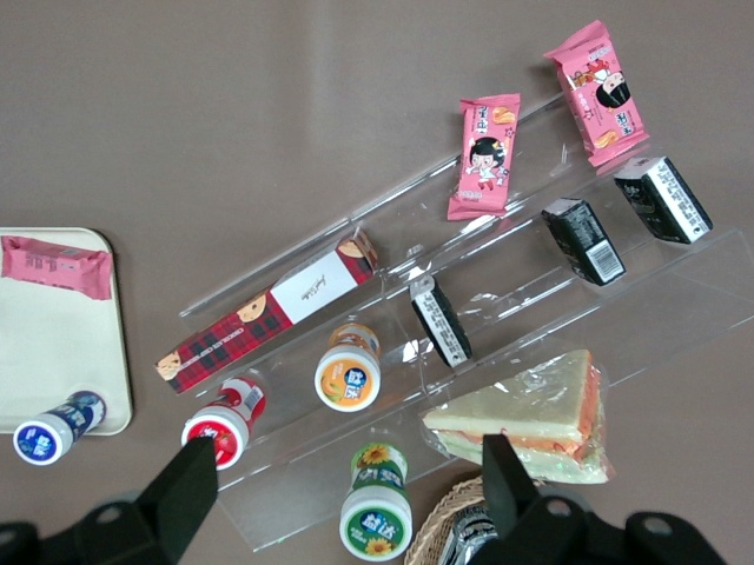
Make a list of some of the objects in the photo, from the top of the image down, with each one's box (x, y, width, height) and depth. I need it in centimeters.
1. pink snack package: [544, 20, 105, 147], 42.2 cm
2. pink snack package: [448, 93, 73, 127], 43.0 cm
3. clear plastic tray: [183, 98, 571, 452], 53.5 cm
4. small black box: [614, 157, 99, 87], 36.7 cm
5. small black box: [542, 198, 84, 88], 37.3 cm
6. white tray: [0, 227, 132, 209], 56.4 cm
7. red plaid cookie box: [156, 228, 221, 165], 41.7 cm
8. pink snack package: [0, 235, 113, 65], 51.7 cm
9. orange white bottle: [315, 323, 66, 89], 37.8 cm
10. wrapped sandwich: [423, 350, 188, 134], 31.2 cm
11. blue white bottle: [13, 391, 93, 75], 50.1 cm
12. green white bottle: [339, 443, 73, 120], 33.5 cm
13. wicker basket: [404, 477, 80, 88], 53.8 cm
14. silver black package: [438, 505, 59, 60], 51.2 cm

